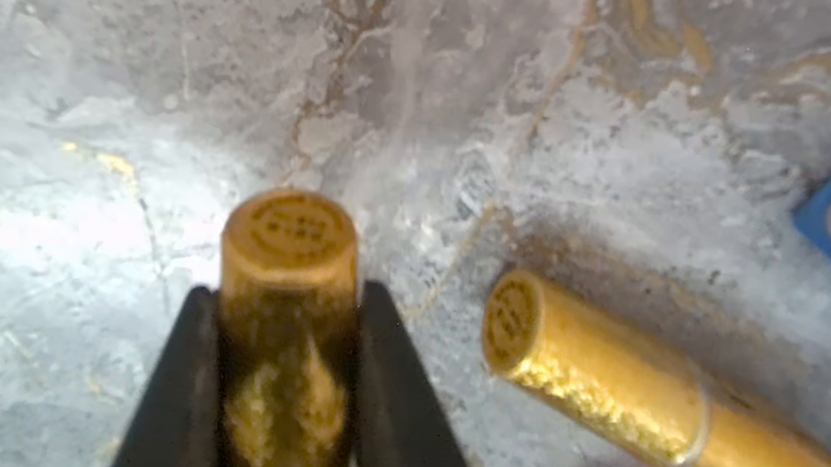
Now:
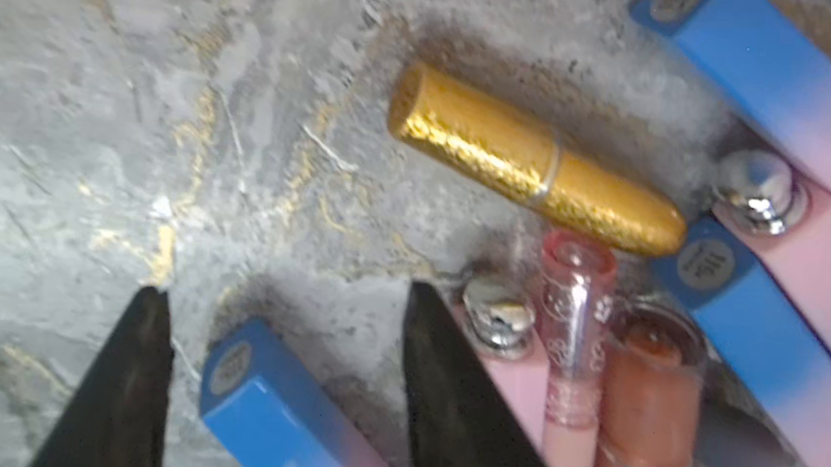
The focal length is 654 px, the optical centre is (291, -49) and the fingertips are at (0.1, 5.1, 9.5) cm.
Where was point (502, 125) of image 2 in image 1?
[637, 372]
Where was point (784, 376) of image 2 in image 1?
out of view
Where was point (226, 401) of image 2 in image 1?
out of view
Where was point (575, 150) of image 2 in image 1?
[723, 400]
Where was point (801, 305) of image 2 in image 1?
out of view
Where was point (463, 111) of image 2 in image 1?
[591, 354]
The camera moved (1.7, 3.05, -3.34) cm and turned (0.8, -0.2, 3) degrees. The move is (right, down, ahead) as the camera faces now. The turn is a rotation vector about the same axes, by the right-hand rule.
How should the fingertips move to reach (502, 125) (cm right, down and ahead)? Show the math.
In image 1: (637, 372)
Lens distortion: small
Without the rotation = (637, 372) rotated by (-0.8, 0.2, -3) degrees = (665, 367)
Parallax in y = 367 - 125 = 242 px
Pixels from centre = 367 - (-49) = 416 px
Depth = (focal length * move down - pixels from centre * move ahead) / parallax = (654 * 3.05 - 416 * (-3.34)) / 242 = (1994.7 - (-1389.44)) / 242 = 3384.14 / 242 = 14.0 cm
Right of the camera ~ 4.5 cm
Down from the camera ~ 3.5 cm
Offset = (right, down, depth) - fingertips = (4.5, 3.5, 14.0) - (0.1, 5.1, 9.5) = (4.4, -1.6, 4.5) cm
Would the fingertips close on that exact spot? no
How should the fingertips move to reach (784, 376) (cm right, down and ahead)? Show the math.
In image 1: out of view, so can't triangulate
Depth by eye ~ 15.2 cm
Right of the camera ~ 11.6 cm
Down from the camera ~ 9.2 cm
Offset = (right, down, depth) - fingertips = (11.6, 9.2, 15.2) - (0.1, 5.1, 9.5) = (11.5, 4.1, 5.7) cm
Would the fingertips close on that exact spot? no
